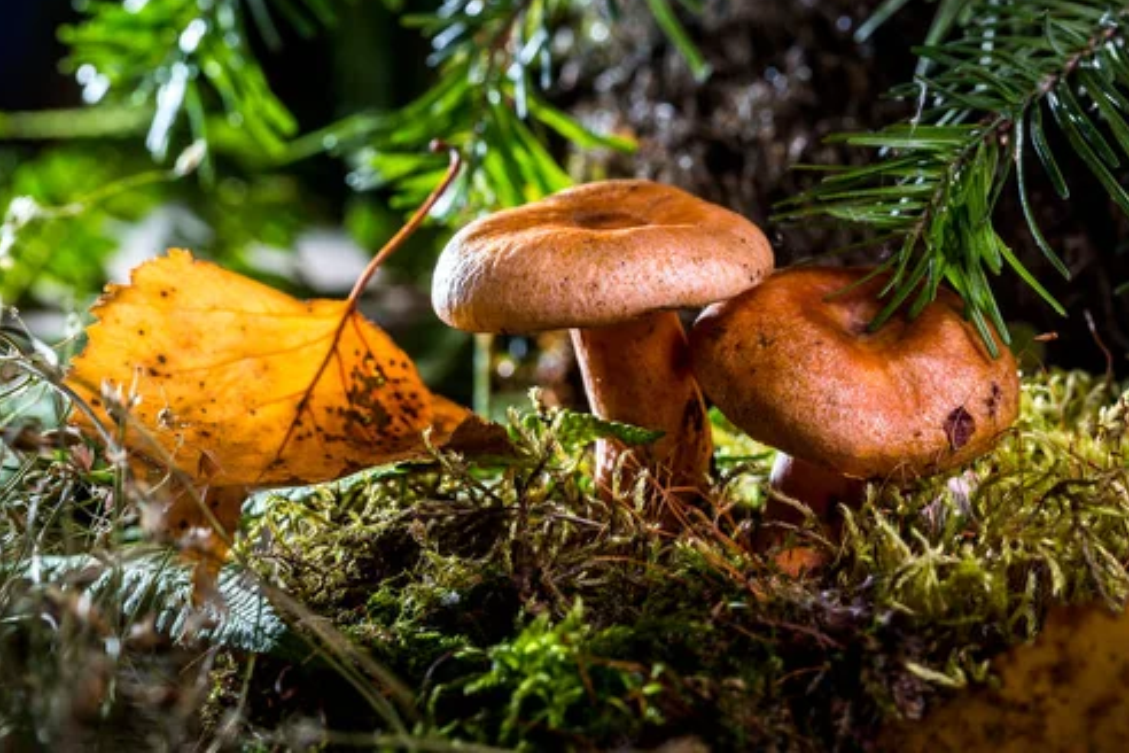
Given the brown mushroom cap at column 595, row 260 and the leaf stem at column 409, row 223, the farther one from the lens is the leaf stem.
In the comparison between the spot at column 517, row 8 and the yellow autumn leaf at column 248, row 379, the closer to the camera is the yellow autumn leaf at column 248, row 379.
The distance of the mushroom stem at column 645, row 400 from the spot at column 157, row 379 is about 79 millimeters.
